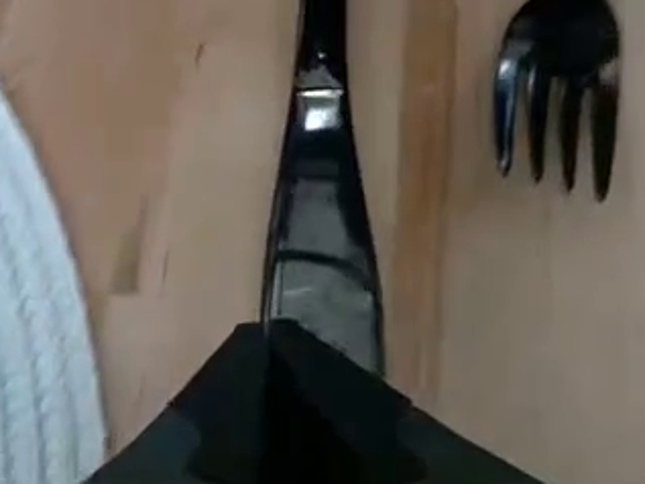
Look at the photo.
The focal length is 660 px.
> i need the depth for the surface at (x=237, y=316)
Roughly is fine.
10 cm.
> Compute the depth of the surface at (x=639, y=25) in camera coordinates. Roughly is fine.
13 cm.
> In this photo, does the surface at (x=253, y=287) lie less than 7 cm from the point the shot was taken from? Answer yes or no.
No.
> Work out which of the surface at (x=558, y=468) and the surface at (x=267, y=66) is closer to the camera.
The surface at (x=558, y=468).
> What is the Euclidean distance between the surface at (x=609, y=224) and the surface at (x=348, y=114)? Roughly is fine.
4 cm.
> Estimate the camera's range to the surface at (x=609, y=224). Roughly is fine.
11 cm.
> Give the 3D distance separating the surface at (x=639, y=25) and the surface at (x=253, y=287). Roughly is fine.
8 cm.
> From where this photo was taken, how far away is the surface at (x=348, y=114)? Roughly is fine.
11 cm.
